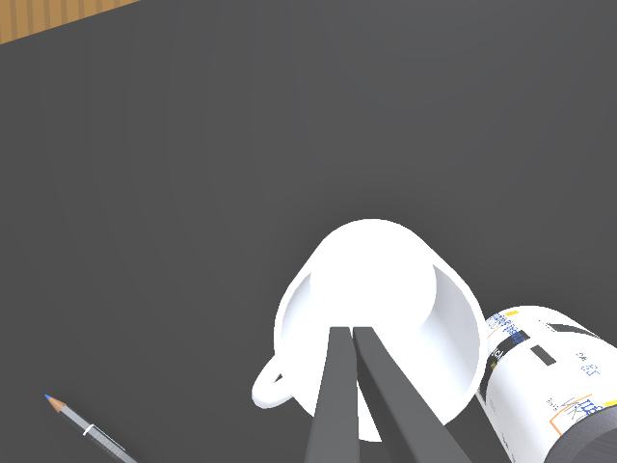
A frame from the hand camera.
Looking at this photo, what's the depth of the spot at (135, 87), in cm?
25.0 cm
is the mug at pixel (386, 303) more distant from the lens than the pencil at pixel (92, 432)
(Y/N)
N
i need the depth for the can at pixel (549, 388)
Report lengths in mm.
153 mm
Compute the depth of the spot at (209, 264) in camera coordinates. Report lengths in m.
0.258 m
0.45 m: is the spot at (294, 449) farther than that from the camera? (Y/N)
N
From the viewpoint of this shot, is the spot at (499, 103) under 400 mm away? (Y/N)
Y
